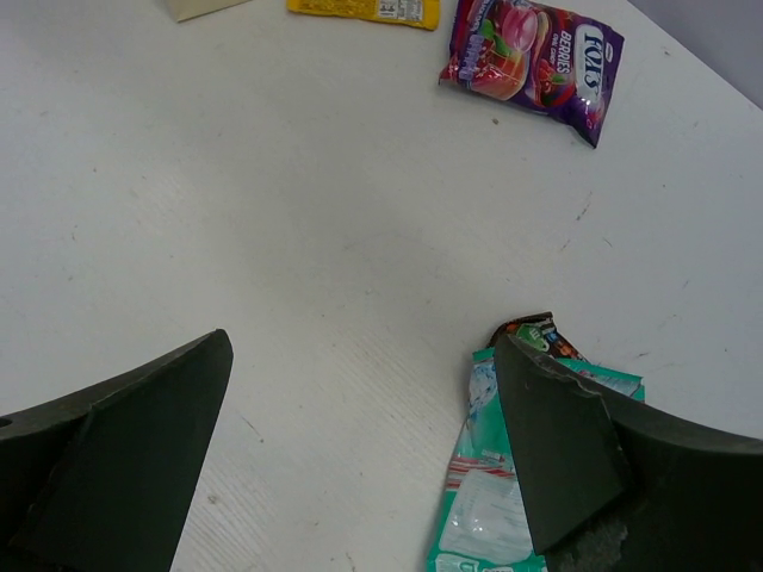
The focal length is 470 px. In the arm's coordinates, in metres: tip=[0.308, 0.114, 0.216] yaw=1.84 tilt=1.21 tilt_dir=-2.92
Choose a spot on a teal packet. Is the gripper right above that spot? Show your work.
Teal packet: at (483, 530)
Spot straight below the gripper: (339, 401)
Error right in the picture ≈ 0.094 m
Error up in the picture ≈ -0.082 m
Picture right, in the arm's axes = (cos(yaw), sin(yaw)) = (cos(1.84), sin(1.84)) = (-0.266, 0.964)
Picture up, in the arm's axes = (-sin(yaw), cos(yaw)) = (-0.964, -0.266)
Move = error right × picture right + error up × picture up = 0.094 × (-0.266, 0.964) + (-0.082) × (-0.964, -0.266) = (0.054, 0.112) m
Goal = tip + move = (0.308, 0.114) + (0.054, 0.112) = (0.362, 0.226) m
Distance to move = √(0.054² + 0.112²) = 0.124 m
Lined up (within 0.02 m)? 0.124 ≥ 0.02, so no
